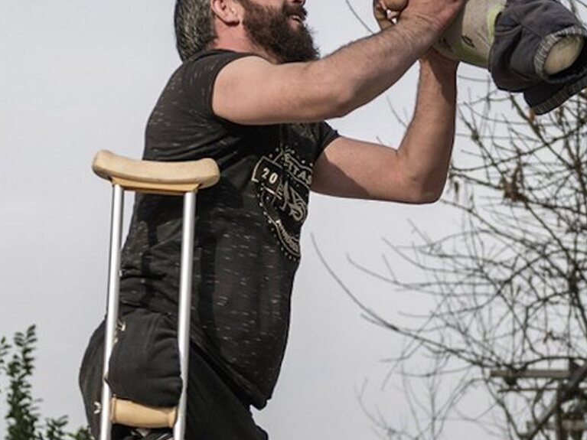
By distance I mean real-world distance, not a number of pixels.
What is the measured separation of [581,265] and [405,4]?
924 centimetres

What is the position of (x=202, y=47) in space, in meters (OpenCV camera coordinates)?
(-0.17, -0.33, 3.62)

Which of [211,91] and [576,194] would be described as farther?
[576,194]

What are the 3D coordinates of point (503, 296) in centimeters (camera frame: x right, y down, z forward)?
(139, 51, 1269)

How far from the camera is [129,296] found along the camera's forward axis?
327cm

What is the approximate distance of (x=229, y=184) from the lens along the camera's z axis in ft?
11.1

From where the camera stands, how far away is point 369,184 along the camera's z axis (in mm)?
3733

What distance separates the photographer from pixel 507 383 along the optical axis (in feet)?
42.6

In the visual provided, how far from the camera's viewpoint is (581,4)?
9.67 m

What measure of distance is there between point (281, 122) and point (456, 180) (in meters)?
7.80

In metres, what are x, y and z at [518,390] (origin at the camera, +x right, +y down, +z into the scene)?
(1.47, 1.11, 12.49)

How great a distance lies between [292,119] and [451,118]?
49 centimetres

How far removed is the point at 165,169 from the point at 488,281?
9589mm

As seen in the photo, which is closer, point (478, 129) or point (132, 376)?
point (132, 376)

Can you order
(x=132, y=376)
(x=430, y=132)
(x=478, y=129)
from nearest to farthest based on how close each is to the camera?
(x=132, y=376) → (x=430, y=132) → (x=478, y=129)

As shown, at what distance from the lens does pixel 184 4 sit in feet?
12.0

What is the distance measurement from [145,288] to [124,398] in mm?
299

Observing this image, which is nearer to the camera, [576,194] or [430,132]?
[430,132]

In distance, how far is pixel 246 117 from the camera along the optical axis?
331 cm

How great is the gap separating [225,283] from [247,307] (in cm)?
6

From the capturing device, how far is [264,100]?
326 centimetres

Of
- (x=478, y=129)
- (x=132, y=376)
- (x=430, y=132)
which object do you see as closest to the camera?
(x=132, y=376)

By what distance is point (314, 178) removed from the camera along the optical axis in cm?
374
